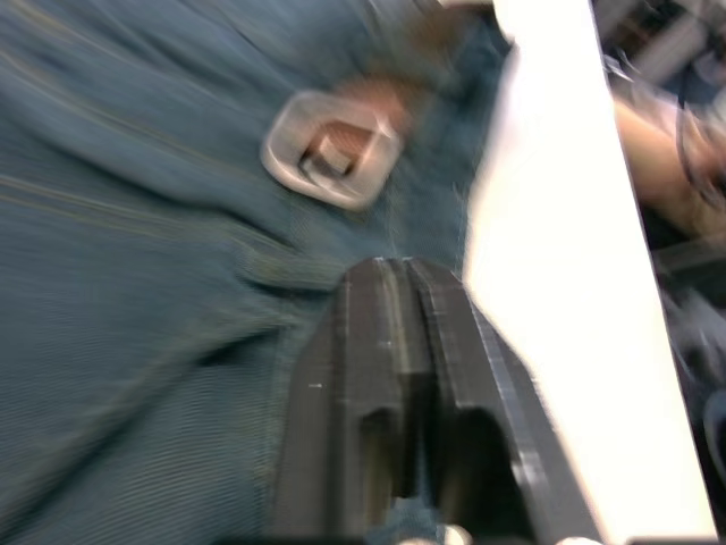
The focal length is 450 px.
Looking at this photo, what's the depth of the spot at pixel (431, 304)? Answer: 7.1 centimetres
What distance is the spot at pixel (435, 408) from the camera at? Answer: 6.1 centimetres
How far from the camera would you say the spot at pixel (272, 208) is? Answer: 15.3 centimetres
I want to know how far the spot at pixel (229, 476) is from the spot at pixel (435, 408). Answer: 7.3 centimetres
